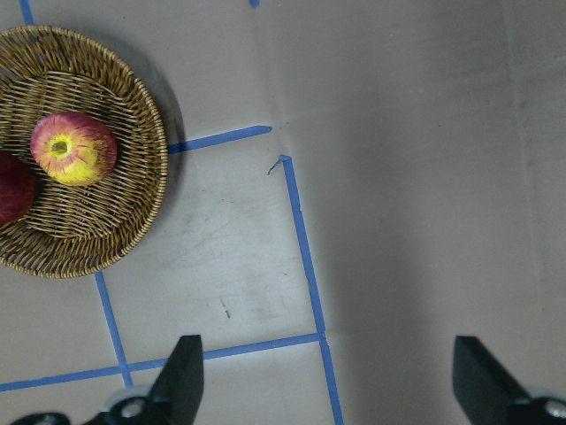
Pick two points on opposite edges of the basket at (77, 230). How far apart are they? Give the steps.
Real size: about 23.5 cm
Edges: (84, 35), (84, 274)
Size in the image = 274 - 35 = 239 px
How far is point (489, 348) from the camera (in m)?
0.446
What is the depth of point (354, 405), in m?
0.464
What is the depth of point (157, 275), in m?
0.457
